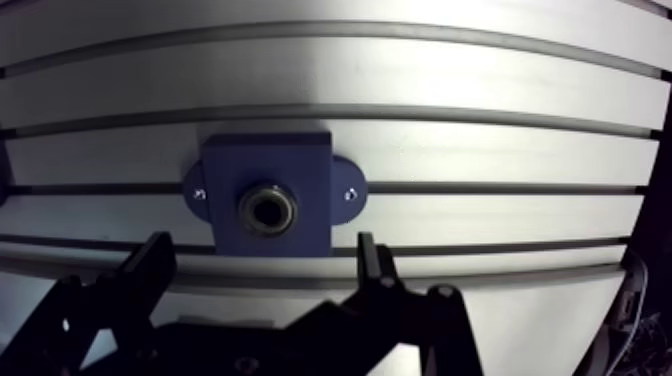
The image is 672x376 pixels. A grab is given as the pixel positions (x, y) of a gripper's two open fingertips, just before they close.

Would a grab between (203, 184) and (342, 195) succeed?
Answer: Yes

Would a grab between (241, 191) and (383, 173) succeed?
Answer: No

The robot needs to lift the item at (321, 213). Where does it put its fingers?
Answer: [[203, 192], [343, 191]]

